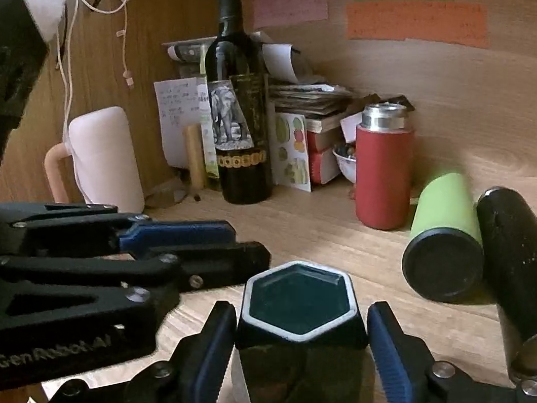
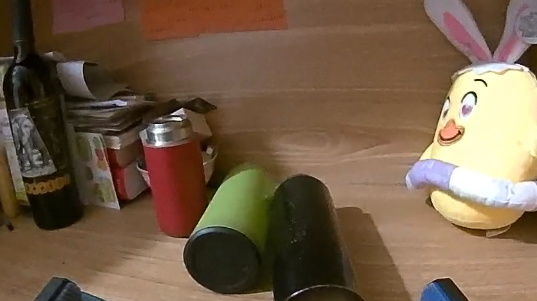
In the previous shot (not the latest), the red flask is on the right.
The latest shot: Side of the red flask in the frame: left.
